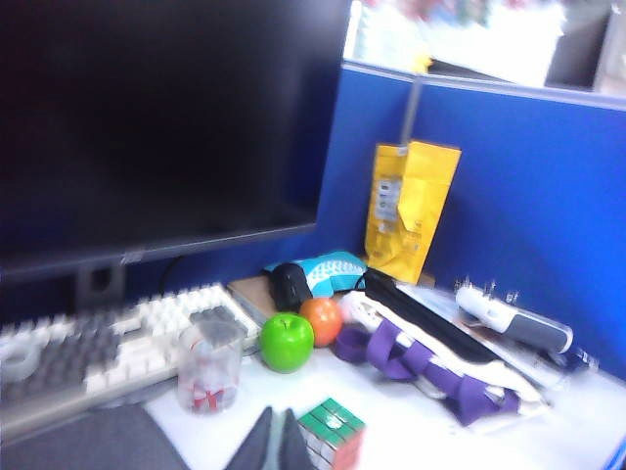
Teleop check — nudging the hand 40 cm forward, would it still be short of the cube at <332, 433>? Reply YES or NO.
NO
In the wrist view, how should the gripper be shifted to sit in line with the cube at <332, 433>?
1.8 cm to the right and 32.5 cm down to line up with the cube at <332, 433>.
